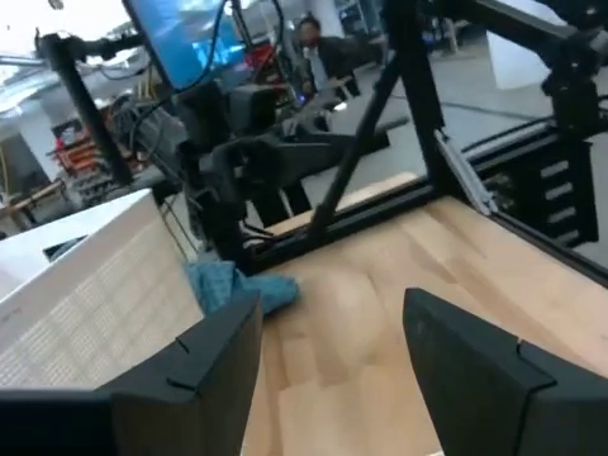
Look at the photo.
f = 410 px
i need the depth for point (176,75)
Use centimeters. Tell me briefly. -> The range from the camera to point (176,75) is 94.7 centimeters.
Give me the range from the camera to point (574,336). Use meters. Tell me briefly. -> The range from the camera to point (574,336) is 0.334 meters.
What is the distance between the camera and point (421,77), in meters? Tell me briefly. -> Seen from the camera, point (421,77) lies at a depth of 0.602 meters.
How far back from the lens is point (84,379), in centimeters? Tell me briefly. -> Measured from the camera, point (84,379) is 29.1 centimeters away.
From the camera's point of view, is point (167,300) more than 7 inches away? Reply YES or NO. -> YES
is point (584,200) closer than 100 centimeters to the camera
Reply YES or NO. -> YES
